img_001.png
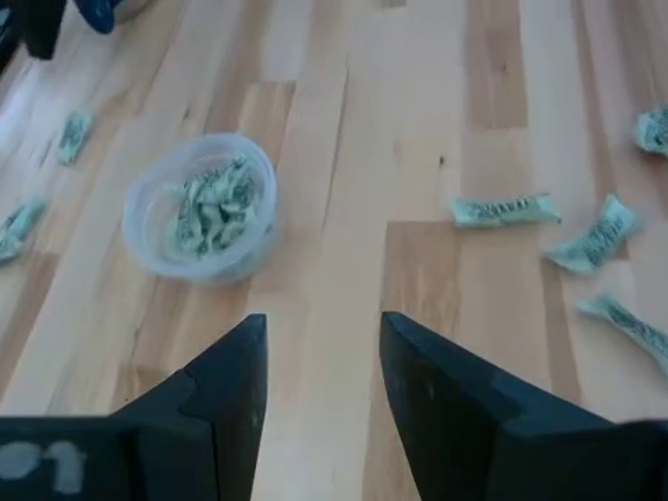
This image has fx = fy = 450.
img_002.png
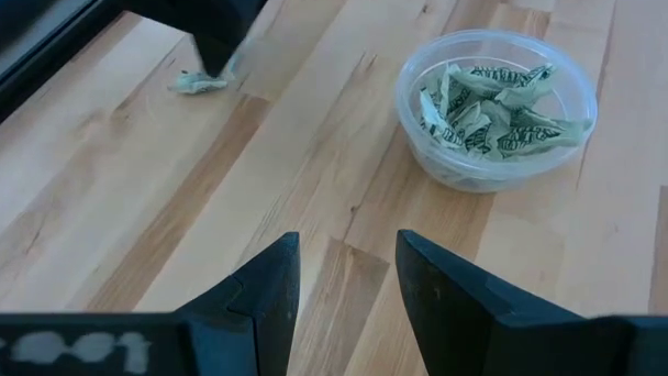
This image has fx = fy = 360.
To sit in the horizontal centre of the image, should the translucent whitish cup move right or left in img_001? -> Right
